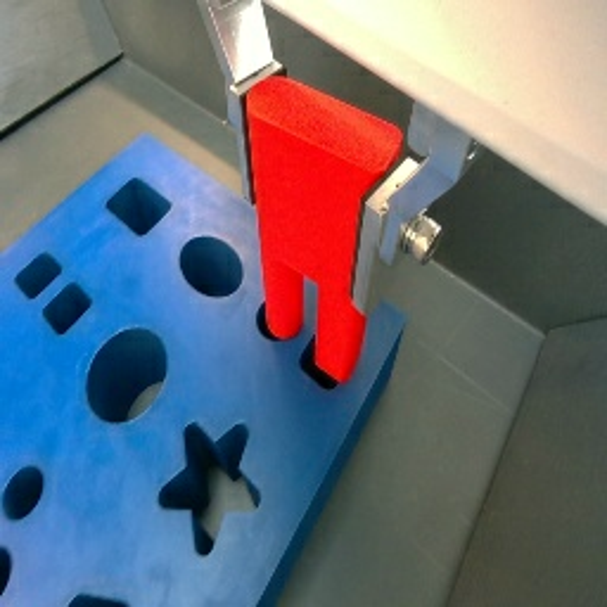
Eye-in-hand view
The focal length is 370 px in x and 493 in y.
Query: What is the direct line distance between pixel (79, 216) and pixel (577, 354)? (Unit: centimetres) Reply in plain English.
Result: As the crow flies, pixel (79, 216) to pixel (577, 354) is 32.4cm.
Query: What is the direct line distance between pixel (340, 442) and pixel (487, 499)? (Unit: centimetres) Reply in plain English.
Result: As the crow flies, pixel (340, 442) to pixel (487, 499) is 9.3cm.
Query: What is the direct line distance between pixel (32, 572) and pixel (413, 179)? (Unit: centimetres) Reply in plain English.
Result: As the crow flies, pixel (32, 572) to pixel (413, 179) is 18.9cm.
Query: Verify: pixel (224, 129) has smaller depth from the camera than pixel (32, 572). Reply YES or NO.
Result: NO
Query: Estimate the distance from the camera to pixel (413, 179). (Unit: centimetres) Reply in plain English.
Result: The z-distance from the camera to pixel (413, 179) is 9.8cm.
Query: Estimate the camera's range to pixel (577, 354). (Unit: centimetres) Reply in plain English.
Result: In camera coordinates, pixel (577, 354) has a depth of 21.9cm.
